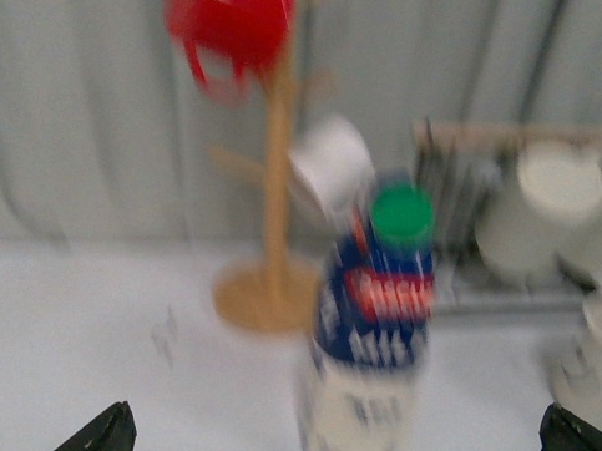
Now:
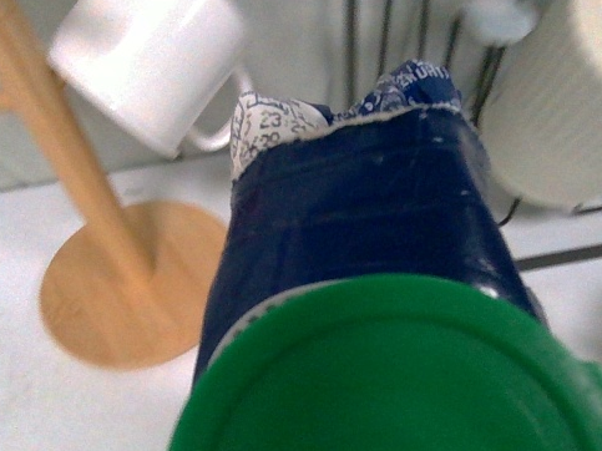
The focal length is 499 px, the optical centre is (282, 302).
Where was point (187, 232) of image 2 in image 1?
[303, 272]
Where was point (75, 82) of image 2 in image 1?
[303, 170]
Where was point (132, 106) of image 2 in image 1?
[324, 185]
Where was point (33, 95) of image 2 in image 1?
[282, 172]
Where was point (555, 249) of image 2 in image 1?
[518, 310]
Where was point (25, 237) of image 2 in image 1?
[191, 266]
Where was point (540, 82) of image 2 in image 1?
[509, 202]
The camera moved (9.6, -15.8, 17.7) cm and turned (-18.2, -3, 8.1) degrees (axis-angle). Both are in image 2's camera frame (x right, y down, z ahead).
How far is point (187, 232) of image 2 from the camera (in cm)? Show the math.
In image 1: (303, 272)
Lens distortion: small
Corrected for the turn = (303, 272) rotated by (18.2, 3, -8.1) degrees = (315, 99)
Disparity in y = 99 - 232 = -133 px
Pixels from centre = 99 - 302 = -203 px
Depth = (focal length * move down - pixels from centre * move ahead) / disparity = (499 * (-15.8) - (-203) * 17.7) / (-133) = (-7884.2 - (-3593.1)) / (-133) = -4291.1 / (-133) = 32.3 cm
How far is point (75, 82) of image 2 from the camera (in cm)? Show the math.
In image 1: (303, 170)
Lens distortion: small
Corrected for the turn = (303, 170) rotated by (18.2, 3, -8.1) degrees = (300, -27)
Disparity in x = 300 - 75 = 225 px
Pixels from centre = 300 - 282 = 18 px
Depth = (focal length * move right - pixels from centre * move ahead) / disparity = (499 * 9.6 - 18 * 17.7) / 225 = (4790.4 - 318.6) / 225 = 4471.8 / 225 = 19.9 cm
